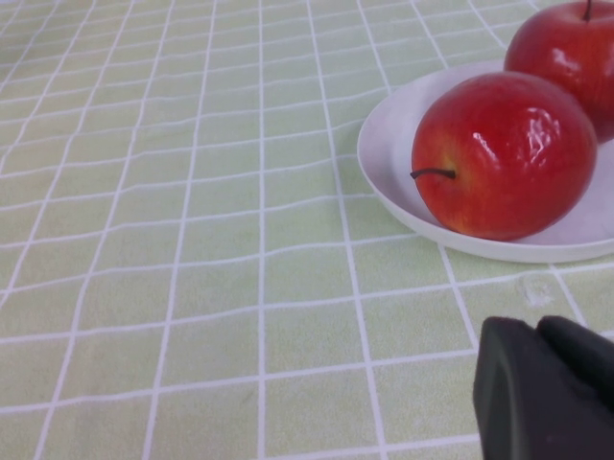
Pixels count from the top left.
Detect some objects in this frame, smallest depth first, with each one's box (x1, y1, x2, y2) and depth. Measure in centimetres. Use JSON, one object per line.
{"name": "red apple", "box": [411, 71, 598, 241], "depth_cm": 25.1}
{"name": "red apple", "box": [504, 0, 614, 143], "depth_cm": 29.1}
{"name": "white plate", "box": [358, 60, 614, 263], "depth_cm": 37.3}

